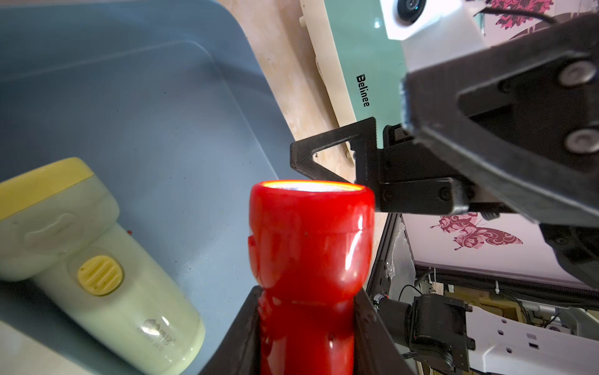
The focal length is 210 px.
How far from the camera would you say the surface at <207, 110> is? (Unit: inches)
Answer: Looks like 7.2 in.
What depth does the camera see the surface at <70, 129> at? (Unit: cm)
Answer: Its depth is about 11.7 cm.
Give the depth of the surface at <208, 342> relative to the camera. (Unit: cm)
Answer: About 16.8 cm from the camera.
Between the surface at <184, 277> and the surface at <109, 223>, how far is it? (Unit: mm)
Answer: They're about 75 mm apart.
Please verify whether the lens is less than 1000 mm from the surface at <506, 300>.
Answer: yes
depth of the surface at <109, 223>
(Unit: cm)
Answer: That's 10.1 cm.
